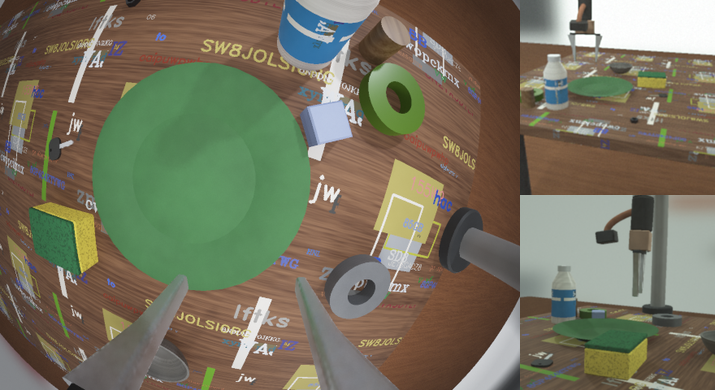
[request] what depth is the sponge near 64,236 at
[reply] The camera sees the sponge near 64,236 at a depth of 14.4 centimeters.
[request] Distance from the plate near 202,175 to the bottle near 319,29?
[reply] The plate near 202,175 lies at a distance from the bottle near 319,29 of about 14.3 centimeters.
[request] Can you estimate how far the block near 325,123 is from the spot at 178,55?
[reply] The vector from the spot at 178,55 to the block near 325,123 has a length of 14.9 centimeters.
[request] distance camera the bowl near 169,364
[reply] The distance between the lens and the bowl near 169,364 is 20.7 centimeters.
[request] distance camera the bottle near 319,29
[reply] In camera coordinates, the bottle near 319,29 has a depth of 10.1 centimeters.
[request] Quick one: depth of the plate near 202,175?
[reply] The distance from the camera to the plate near 202,175 is 17.4 centimeters.
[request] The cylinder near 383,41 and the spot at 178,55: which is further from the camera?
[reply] Of the cylinder near 383,41 and the spot at 178,55, the camera is farther from the spot at 178,55.
